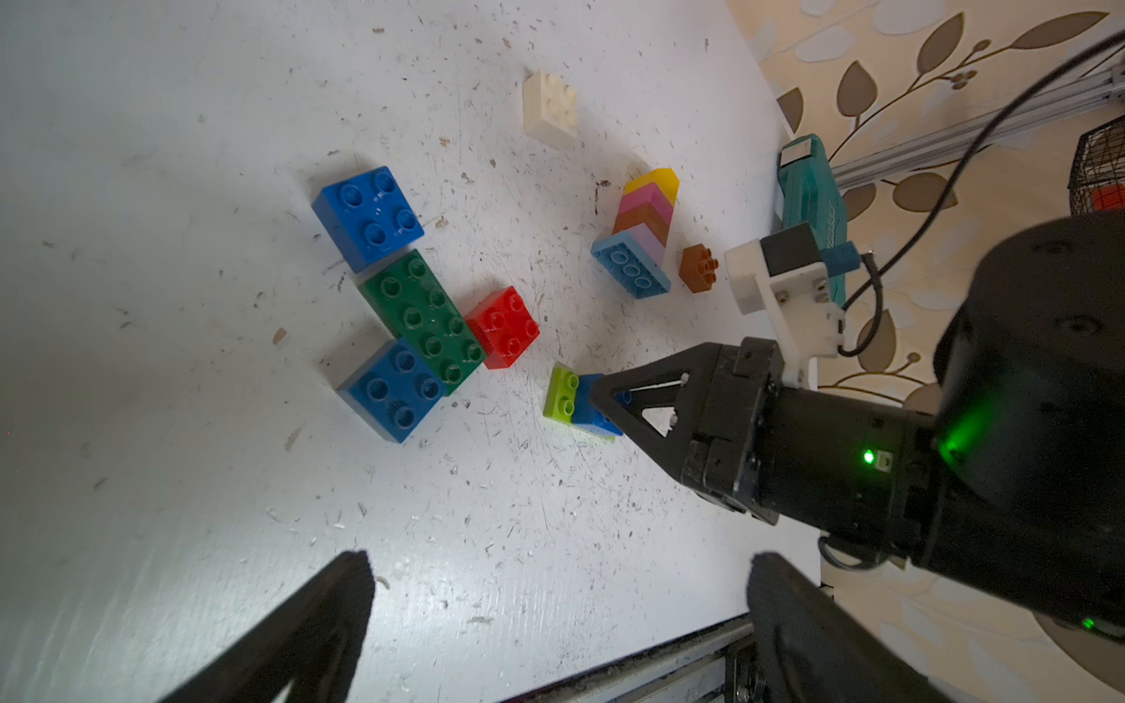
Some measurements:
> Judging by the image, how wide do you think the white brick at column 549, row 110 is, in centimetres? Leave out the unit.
3.5
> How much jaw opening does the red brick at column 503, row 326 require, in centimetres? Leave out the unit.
3.3
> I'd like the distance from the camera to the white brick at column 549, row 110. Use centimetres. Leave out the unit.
24.9
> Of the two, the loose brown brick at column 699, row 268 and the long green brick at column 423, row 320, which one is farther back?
loose brown brick
